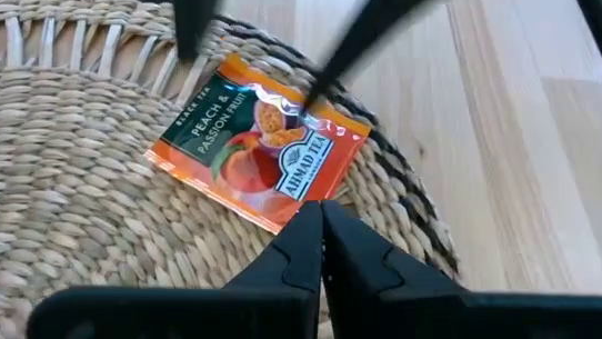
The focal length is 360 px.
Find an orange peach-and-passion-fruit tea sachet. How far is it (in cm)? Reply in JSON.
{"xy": [256, 146], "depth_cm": 16.3}
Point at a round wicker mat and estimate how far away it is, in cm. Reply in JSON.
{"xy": [40, 162], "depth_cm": 15.6}
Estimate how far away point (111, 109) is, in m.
0.170
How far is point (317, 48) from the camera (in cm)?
19.9
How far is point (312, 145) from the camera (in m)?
0.165
